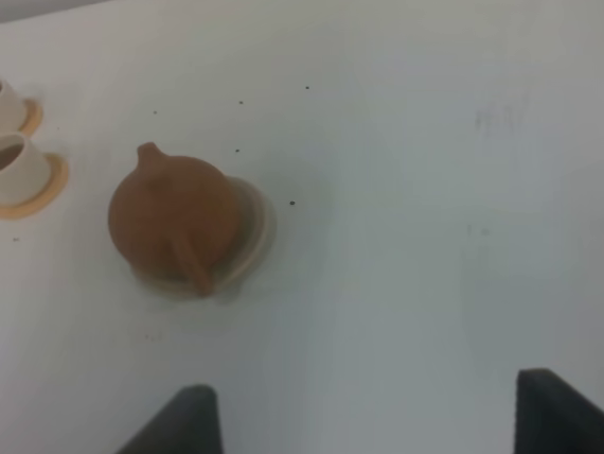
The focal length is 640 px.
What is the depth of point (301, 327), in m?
0.419
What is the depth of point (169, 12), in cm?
72.5
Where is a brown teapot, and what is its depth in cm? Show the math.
Pixel: (170, 214)
Edge pixels: (150, 275), (202, 160)
Apparent size = √((202 - 150)² + (275 - 160)²) = 126 px
Real size ≈ 8.9 cm
Depth = focal length · real size / apparent size = 640 · 8.9 / 126 = 45.2 cm
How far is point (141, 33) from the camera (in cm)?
71.1
